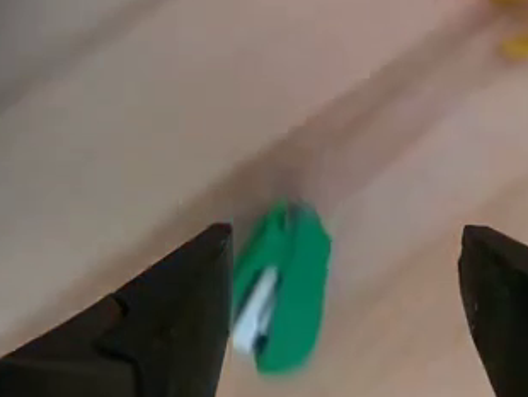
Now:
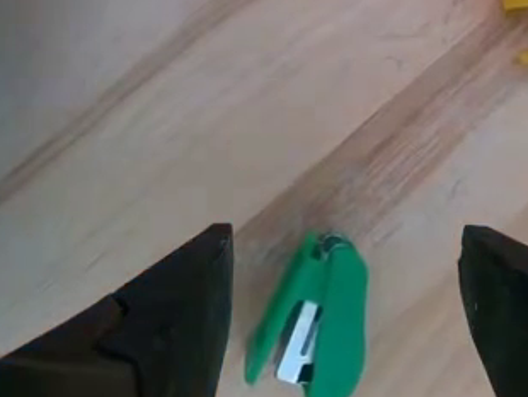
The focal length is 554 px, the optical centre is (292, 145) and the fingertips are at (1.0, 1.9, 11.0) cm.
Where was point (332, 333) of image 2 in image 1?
[291, 303]
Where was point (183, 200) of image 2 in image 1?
[149, 158]
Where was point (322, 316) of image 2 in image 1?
[282, 285]
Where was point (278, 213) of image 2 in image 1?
[247, 180]
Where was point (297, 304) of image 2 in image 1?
[258, 271]
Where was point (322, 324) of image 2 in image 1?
[281, 294]
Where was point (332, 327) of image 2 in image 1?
[292, 298]
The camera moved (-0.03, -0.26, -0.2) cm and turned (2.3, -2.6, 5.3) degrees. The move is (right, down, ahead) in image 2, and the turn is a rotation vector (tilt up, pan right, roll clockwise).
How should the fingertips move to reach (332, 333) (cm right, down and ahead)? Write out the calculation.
Match in image 1: (291, 303)
Lens distortion: small
With the camera's turn undone = (291, 303) rotated by (-2.3, 2.6, -5.3) degrees = (332, 326)
Disparity in y = 326 - 333 = -7 px, too small to triangulate
Estimated depth ~ 13.2 cm
Right of the camera = (x - centre x) * depth / focal length = (332 - 292) * 13.2 / 554 = 1.0 cm
Down from the camera = (y - centre y) * depth / focal length = (333 - 145) * 13.2 / 554 = 4.5 cm
From the fingertips = (right, down, depth) - fingertips = (1.0, 4.5, 13.2) - (1.0, 1.9, 11.0) = (0.0, 2.6, 2.2) cm
Would closing now pinch that exact spot? no
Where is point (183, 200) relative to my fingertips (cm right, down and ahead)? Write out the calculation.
Match in image 1: (149, 158)
Lens distortion: small
With the camera's turn undone = (149, 158) rotated by (-2.3, 2.6, -5.3) degrees = (178, 192)
Disparity in y = 192 - 200 = -8 px, too small to triangulate
Estimated depth ~ 13.9 cm
Right of the camera = (x - centre x) * depth / focal length = (183 - 292) * 13.9 / 554 = -2.7 cm
Down from the camera = (y - centre y) * depth / focal length = (200 - 145) * 13.9 / 554 = 1.4 cm
From the fingertips = (right, down, depth) - fingertips = (-2.7, 1.4, 13.9) - (1.0, 1.9, 11.0) = (-3.7, -0.5, 2.9) cm
Would closing now pinch that exact spot? no
